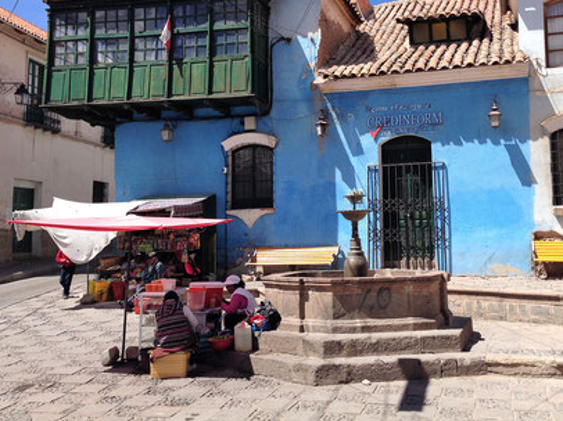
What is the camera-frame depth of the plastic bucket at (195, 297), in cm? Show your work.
Opposite edges: (196, 287), (196, 311)
Physical size across the line of sight ≈ 38.1 cm
Size in pixels = 311 − 287 = 24 px
Focal length ≈ 590 px
Distance = focal length × physical size / size in pixels = 590 × 38.1 / 24 = 936.6 cm
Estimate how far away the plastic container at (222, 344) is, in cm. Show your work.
Opposite edges: (208, 341), (233, 338)
Physical size across the line of sight ≈ 33.0 cm
Size in pixels = √((233 − 208)² + (341 − 338)²) = 25 px
Distance = focal length × physical size / size in pixels = 590 × 33.0 / 25 = 778.8 cm
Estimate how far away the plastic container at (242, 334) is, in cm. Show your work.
Opposite edges: (243, 321), (243, 352)
Physical size across the line of sight ≈ 40.2 cm
Size in pixels = 352 − 321 = 31 px
Distance = focal length × physical size / size in pixels = 590 × 40.2 / 31 = 765.1 cm
